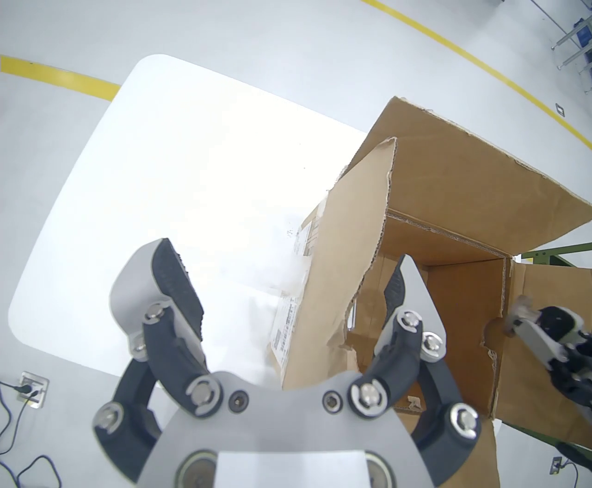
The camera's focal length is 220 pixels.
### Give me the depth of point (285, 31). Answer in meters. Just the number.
1.261

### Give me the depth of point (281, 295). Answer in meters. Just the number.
0.402

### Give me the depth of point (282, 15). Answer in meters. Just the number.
1.277

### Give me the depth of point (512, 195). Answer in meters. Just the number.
0.222

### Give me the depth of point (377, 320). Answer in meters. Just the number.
0.427

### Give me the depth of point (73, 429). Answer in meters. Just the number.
0.749

